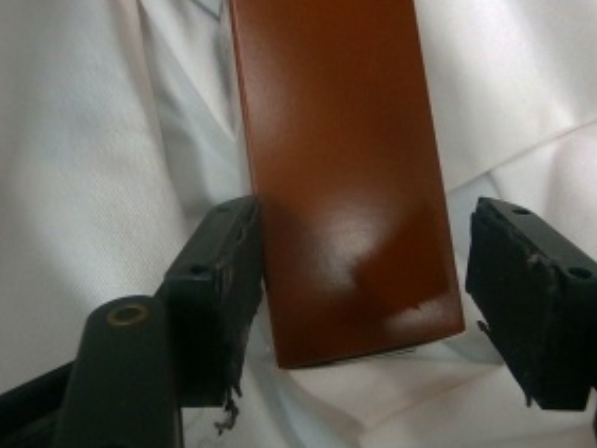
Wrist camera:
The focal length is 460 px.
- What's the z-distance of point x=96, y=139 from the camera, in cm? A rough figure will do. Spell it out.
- Fifteen centimetres
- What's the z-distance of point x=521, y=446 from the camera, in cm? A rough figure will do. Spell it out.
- Sixteen centimetres
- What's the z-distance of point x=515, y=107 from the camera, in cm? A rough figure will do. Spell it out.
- Seventeen centimetres
